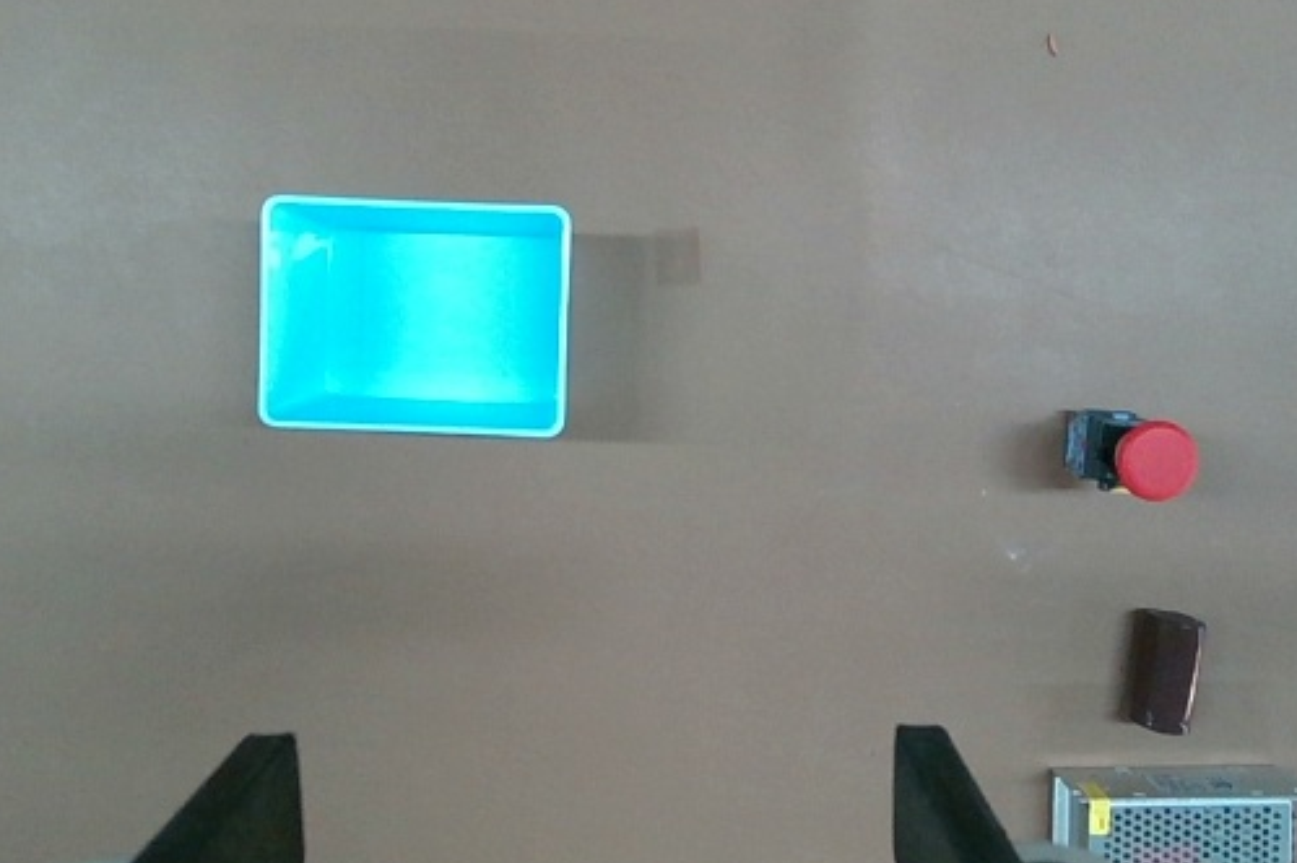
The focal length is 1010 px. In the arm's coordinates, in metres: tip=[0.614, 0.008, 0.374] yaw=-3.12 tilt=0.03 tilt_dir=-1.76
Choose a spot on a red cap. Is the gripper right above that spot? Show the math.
Red cap: pixel (1157, 458)
Spot straight below the gripper: (644, 444)
Error right in the image ~ 0.242 m
Error up in the image ~ -0.001 m
Image right, in the arm's axes = (cos(yaw), sin(yaw)) = (cos(-3.12), sin(-3.12)) = (-1.000, -0.022)
Image up, in the arm's axes = (-sin(yaw), cos(yaw)) = (0.022, -1.000)
Move = error right * image right + error up * image up = 0.242 * (-1.000, -0.022) + (-0.001) * (0.022, -1.000) = (-0.242, -0.004) m
Goal = tip + move = (0.614, 0.008) + (-0.242, -0.004) = (0.372, 0.004) m
Length of the move = sqrt((-0.242)**2 + (-0.004)**2) = 0.242 m
Lined up (within 0.02 m)? 0.242 >= 0.02, so no
